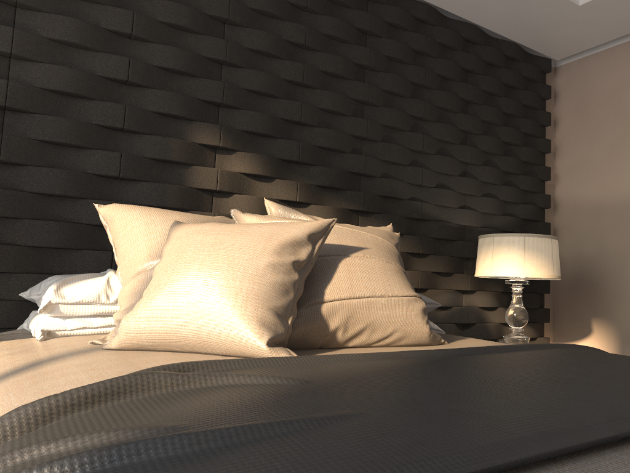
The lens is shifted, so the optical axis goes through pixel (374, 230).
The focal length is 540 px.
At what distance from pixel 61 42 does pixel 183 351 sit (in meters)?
1.47

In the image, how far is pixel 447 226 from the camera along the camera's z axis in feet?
10.6

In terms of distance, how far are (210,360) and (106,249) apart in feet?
4.57

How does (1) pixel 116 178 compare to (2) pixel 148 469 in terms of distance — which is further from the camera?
(1) pixel 116 178

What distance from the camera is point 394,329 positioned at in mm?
1613

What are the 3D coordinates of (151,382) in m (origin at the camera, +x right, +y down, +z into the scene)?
(-0.35, 0.24, 0.85)

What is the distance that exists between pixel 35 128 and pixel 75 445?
178cm

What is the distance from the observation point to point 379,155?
298 cm

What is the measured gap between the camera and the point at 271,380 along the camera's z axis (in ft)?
2.99

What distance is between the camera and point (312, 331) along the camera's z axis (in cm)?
149

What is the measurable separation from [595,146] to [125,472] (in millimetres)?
3760

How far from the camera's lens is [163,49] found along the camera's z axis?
2.32 m

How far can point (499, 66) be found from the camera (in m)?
3.62

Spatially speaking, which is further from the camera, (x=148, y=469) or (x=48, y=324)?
(x=48, y=324)

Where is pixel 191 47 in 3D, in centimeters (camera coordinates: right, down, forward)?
(-81, -82, 241)

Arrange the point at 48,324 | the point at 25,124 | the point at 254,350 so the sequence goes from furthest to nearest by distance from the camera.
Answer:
1. the point at 25,124
2. the point at 48,324
3. the point at 254,350

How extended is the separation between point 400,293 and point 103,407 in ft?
3.20

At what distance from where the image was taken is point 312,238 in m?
1.50

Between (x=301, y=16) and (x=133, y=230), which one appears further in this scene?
(x=301, y=16)

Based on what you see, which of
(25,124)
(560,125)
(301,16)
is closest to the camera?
(25,124)

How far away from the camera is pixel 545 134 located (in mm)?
3911

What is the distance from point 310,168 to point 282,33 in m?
0.67

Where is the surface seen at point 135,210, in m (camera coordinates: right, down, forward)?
(-0.78, -0.07, 1.75)
